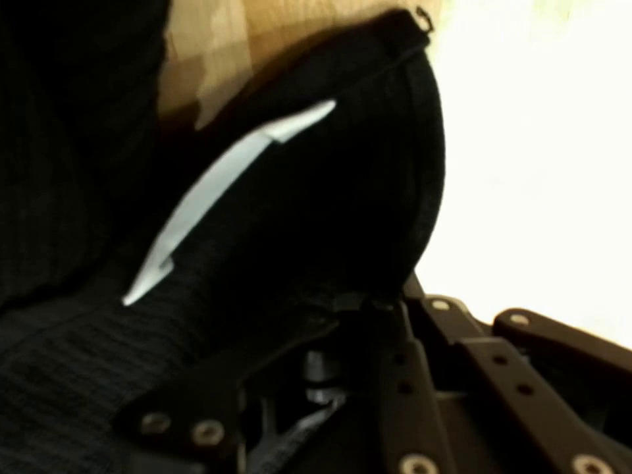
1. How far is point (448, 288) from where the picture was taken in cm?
Roughly 23.6 cm.
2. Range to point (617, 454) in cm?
Maybe 7.5 cm.
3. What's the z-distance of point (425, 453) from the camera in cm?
It's roughly 7.1 cm from the lens.
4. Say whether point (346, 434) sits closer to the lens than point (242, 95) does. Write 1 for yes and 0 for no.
1
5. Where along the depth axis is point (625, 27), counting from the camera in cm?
It's roughly 17.4 cm from the lens.
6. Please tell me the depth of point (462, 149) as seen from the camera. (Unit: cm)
Estimated at 18.9 cm.
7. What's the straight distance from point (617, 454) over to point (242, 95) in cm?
Roughly 13.4 cm.
